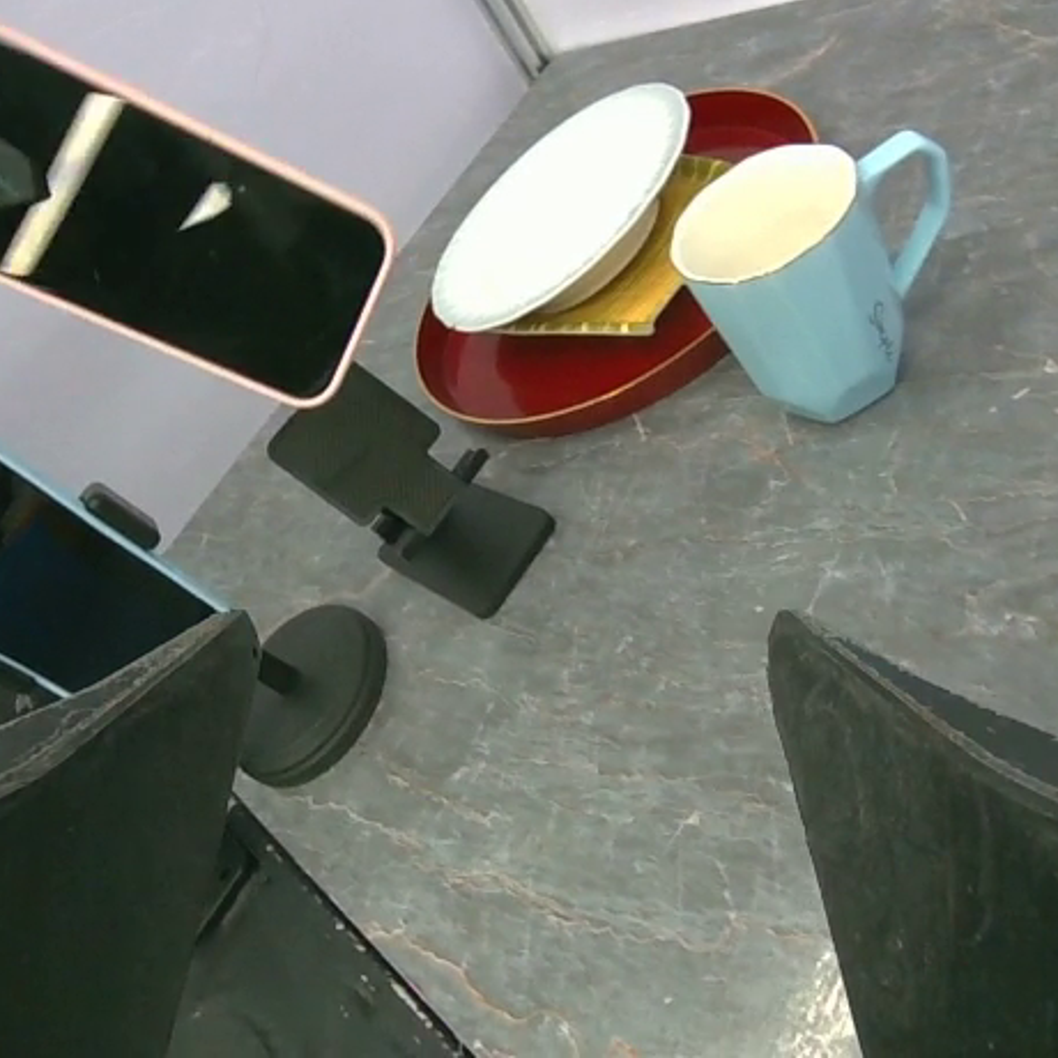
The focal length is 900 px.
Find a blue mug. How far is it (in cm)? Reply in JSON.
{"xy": [780, 251], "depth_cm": 35.8}
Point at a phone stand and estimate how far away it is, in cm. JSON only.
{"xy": [463, 539], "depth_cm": 52.8}
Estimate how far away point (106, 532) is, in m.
0.390
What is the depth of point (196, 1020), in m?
0.439
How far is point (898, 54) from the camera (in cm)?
58.1
